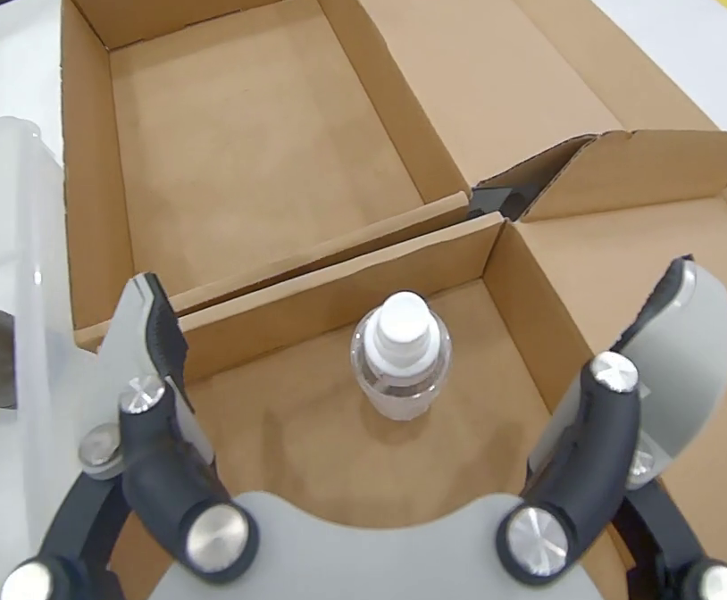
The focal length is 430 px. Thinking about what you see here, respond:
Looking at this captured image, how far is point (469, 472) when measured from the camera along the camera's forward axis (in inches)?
9.47

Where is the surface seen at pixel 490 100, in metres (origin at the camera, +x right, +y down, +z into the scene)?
(0.085, -0.135, 0.270)

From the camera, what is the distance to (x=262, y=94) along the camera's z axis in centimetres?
35.0

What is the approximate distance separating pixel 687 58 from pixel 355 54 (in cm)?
137.9

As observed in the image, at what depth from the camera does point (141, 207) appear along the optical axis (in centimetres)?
32.1

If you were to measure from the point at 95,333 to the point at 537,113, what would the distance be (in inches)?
11.93

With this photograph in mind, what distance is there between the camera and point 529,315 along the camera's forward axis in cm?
23.3

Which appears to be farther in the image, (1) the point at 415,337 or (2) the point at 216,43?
(2) the point at 216,43

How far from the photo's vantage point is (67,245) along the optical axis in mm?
231

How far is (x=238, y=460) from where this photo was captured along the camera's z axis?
0.255m

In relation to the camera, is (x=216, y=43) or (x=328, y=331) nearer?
(x=328, y=331)

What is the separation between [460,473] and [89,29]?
45.7 cm

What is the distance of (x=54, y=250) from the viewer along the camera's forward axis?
22.0 cm

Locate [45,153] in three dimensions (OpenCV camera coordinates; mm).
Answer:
(-177, -81, 238)

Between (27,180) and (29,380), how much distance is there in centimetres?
10.7

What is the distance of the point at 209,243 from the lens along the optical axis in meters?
0.305

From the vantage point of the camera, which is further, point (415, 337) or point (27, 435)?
point (27, 435)
